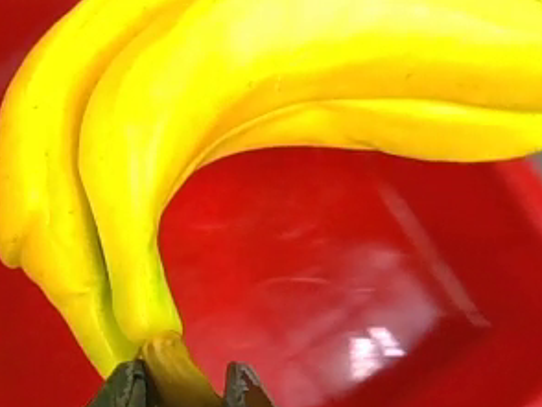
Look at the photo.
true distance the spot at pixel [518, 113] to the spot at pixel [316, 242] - 0.136 m
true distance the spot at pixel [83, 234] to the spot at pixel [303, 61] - 0.064 m
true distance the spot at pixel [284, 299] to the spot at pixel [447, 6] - 0.170 m
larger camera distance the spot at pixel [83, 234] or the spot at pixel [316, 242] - The spot at pixel [316, 242]
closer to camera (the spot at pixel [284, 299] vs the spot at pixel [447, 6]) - The spot at pixel [447, 6]
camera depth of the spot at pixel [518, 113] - 0.212 m
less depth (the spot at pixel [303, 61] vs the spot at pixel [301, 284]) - The spot at pixel [303, 61]
